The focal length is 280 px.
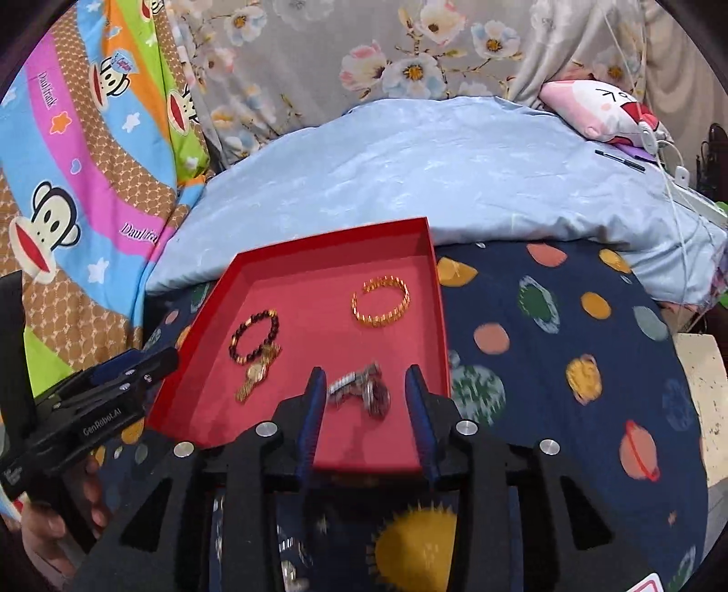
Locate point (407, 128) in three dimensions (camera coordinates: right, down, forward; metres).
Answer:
(0.116, -0.491, 0.660)

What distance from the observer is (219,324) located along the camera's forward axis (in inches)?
11.44

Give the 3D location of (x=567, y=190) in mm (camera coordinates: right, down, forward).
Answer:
(287, -165, 299)

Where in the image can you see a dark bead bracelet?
(254,337)

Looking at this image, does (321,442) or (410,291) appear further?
(410,291)

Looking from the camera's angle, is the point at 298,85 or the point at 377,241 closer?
the point at 377,241

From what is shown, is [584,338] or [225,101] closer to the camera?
[584,338]

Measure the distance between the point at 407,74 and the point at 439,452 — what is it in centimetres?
106.1

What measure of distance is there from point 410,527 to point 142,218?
73.1 centimetres

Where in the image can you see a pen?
(623,160)

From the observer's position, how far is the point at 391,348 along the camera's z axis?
0.772 ft

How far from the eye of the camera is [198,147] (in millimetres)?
735

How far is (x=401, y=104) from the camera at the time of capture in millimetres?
777

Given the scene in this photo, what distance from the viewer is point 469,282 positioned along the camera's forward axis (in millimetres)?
262

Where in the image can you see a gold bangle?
(381, 302)

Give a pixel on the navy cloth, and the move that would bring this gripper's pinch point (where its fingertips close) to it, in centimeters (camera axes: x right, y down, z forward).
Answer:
[546,364], offset (14.0, 0.9, 5.5)

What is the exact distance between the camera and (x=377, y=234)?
29.8 cm

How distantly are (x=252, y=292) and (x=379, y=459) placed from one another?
0.26 m

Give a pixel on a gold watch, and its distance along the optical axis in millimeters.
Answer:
[256,371], 243 millimeters

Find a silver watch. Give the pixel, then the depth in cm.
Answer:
(364, 392), 19.2 cm

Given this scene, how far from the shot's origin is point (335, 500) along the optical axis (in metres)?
0.15

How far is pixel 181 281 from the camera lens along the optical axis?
15.04 inches

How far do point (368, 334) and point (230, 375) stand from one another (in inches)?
5.75
